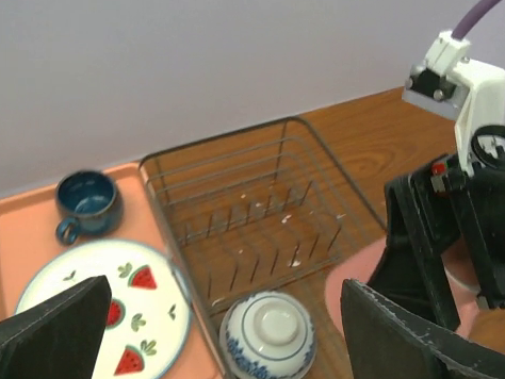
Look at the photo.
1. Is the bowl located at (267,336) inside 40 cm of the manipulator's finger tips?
Yep
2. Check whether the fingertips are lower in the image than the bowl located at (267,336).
Nope
